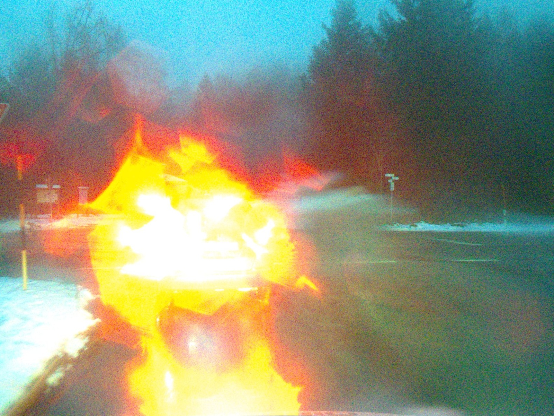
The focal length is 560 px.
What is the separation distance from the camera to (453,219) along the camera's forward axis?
33.6m

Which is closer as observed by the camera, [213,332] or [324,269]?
[213,332]

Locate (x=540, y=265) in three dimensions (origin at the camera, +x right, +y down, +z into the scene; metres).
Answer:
(6.16, 1.28, 12.98)

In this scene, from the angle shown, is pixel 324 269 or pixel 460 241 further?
pixel 460 241

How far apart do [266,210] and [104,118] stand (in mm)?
36221

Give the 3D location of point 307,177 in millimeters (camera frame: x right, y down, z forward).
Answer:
(2525, -2377, 45219)

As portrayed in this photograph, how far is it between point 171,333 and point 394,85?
38746 millimetres

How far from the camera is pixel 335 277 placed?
10954 mm

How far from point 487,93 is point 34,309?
44.2m

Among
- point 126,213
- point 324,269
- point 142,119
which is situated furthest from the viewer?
point 126,213

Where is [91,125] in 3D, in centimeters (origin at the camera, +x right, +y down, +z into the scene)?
(-1356, -577, 4113)

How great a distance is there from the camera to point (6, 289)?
27.4ft

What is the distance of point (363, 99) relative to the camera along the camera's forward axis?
44447mm

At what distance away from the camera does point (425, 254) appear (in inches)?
598

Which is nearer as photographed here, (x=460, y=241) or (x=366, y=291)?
(x=366, y=291)

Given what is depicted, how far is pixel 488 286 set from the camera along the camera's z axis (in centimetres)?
1012

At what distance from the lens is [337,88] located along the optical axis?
4380cm

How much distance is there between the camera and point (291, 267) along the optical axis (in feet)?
40.9

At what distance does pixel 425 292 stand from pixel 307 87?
39750mm

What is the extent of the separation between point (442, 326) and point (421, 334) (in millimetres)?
517

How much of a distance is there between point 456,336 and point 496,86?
42.4 m

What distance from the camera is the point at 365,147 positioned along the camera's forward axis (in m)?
44.3

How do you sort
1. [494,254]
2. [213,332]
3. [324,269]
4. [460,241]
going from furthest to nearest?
[460,241], [494,254], [324,269], [213,332]
